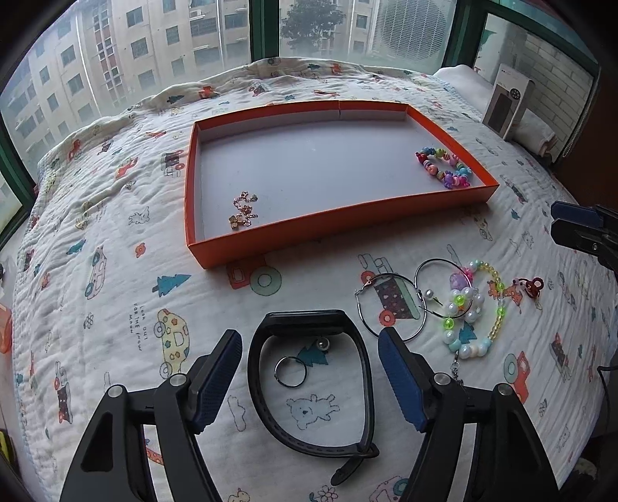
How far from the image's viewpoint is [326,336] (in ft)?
0.445

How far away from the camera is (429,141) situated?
0.261 m

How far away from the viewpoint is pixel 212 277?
0.155 m

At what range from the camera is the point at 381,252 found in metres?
0.169

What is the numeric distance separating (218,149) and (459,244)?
0.263m

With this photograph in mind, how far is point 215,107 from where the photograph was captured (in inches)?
11.46

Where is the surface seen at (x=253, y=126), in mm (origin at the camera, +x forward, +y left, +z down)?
(246, 69, -172)

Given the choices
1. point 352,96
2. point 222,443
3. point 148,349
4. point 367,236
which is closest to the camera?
point 222,443

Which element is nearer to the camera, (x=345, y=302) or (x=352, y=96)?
(x=345, y=302)

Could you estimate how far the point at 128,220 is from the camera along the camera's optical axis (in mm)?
179

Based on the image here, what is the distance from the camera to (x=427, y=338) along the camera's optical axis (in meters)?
0.137

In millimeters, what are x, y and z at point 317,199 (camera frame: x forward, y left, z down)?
(191, -7, -57)

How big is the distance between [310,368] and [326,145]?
8.66 inches

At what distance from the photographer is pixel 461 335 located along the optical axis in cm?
13.7

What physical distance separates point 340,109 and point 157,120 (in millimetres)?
289

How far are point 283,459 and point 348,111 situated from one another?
1.186 ft

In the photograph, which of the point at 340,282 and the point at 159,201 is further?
the point at 159,201

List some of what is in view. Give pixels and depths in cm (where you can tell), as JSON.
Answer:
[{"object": "small ring", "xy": [290, 372]}, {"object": "gold chain", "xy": [242, 211]}, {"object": "bed", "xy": [116, 309], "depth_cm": 13.6}, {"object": "black watch band", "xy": [309, 386]}]
